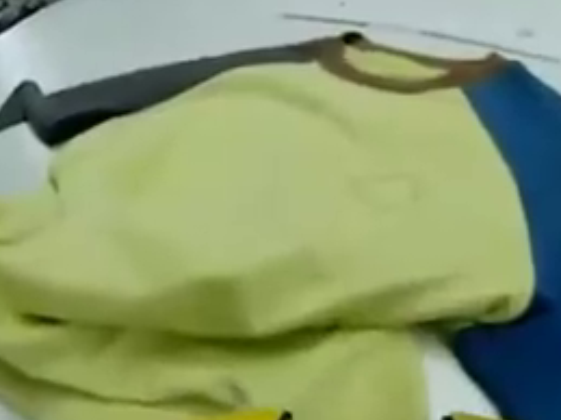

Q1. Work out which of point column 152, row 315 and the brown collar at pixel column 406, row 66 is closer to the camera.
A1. point column 152, row 315

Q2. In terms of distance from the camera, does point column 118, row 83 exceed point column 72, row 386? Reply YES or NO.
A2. YES

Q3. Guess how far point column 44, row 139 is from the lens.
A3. 375 millimeters

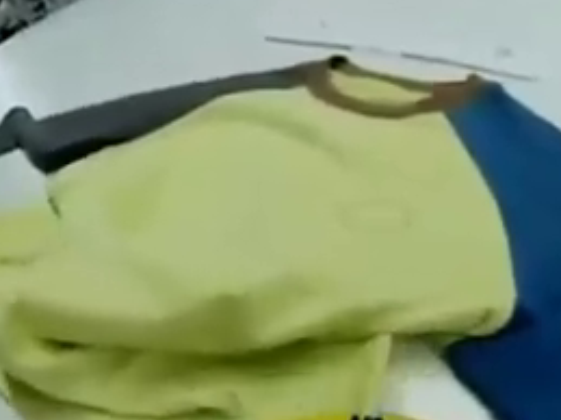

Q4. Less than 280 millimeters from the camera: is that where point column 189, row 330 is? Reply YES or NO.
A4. YES

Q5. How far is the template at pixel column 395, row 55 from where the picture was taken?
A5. 362 millimeters

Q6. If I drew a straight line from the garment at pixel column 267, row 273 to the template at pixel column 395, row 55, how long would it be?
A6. 265 millimeters

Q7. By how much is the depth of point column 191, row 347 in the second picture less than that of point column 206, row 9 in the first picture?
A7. 398 millimeters

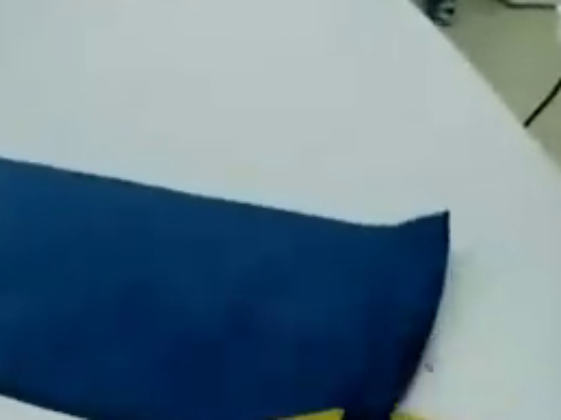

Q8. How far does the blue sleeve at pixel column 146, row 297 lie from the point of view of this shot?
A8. 163 millimeters

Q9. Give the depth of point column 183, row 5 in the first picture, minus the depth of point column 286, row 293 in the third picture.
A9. 475 millimeters

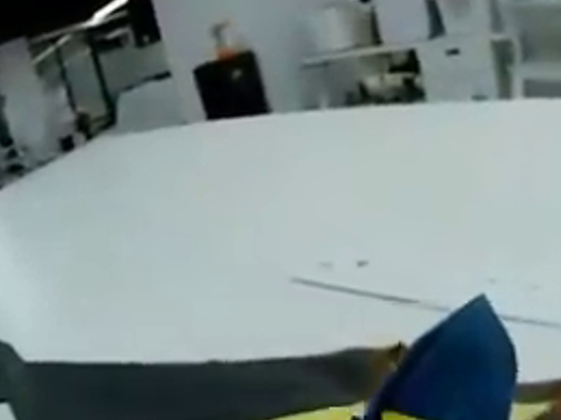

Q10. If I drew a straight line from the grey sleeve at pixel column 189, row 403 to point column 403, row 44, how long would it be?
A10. 2265 millimeters

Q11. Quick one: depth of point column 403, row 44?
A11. 2213 millimeters

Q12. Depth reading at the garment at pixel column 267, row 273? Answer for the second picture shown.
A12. 171 millimeters

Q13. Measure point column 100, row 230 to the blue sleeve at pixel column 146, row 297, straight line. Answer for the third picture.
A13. 45 millimeters

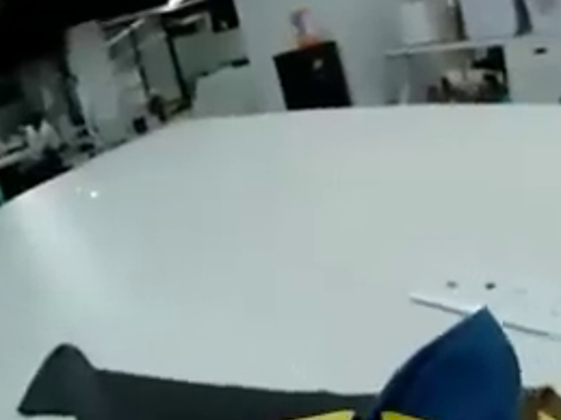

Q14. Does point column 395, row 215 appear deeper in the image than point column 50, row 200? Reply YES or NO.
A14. NO

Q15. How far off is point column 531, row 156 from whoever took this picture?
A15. 553 millimeters

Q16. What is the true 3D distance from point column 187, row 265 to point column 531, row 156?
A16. 474 millimeters

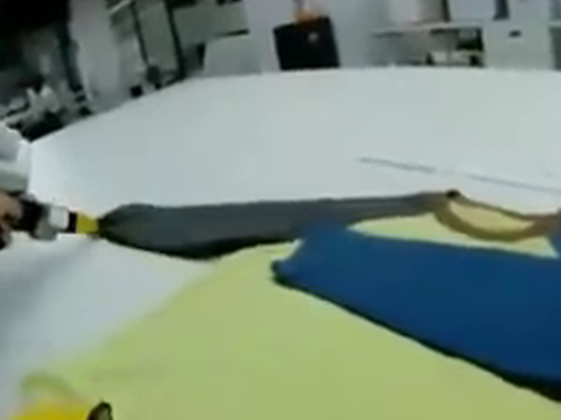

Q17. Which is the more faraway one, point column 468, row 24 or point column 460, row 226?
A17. point column 468, row 24

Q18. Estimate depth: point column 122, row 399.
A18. 296 millimeters

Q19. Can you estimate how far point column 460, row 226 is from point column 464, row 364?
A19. 168 millimeters

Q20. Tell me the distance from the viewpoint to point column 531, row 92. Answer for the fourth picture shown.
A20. 1874 millimeters

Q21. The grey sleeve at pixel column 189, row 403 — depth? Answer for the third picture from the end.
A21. 300 millimeters

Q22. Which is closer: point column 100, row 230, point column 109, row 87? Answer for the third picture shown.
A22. point column 100, row 230

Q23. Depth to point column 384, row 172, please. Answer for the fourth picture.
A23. 609 millimeters

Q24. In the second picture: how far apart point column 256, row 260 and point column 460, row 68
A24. 237 millimeters

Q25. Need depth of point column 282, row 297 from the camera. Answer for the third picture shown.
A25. 155 millimeters

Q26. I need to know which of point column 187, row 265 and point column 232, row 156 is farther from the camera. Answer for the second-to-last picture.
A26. point column 232, row 156

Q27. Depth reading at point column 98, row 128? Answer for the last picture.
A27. 1462 millimeters

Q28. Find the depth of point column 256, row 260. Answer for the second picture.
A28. 181 millimeters

